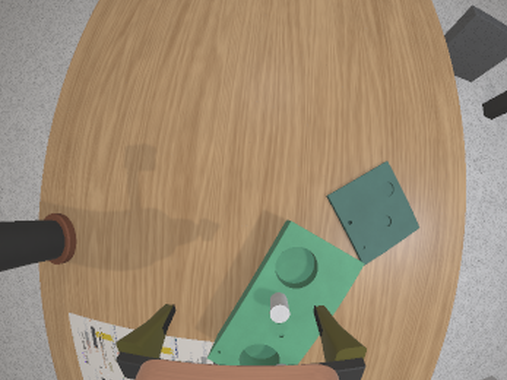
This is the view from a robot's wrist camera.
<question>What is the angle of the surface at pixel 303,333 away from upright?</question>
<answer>Approx. 90°.</answer>
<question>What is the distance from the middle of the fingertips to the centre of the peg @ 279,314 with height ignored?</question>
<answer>Approx. 0.049 metres.</answer>
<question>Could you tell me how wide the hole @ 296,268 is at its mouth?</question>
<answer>Approx. 0.047 metres.</answer>
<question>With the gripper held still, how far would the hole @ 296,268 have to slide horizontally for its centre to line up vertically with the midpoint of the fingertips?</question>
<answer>Approx. 0.044 metres.</answer>
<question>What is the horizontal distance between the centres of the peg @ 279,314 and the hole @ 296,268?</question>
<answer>Approx. 0.042 metres.</answer>
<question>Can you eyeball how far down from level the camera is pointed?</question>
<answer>Approx. 83°.</answer>
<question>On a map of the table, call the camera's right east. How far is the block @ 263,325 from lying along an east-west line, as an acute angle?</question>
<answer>Approx. 60°.</answer>
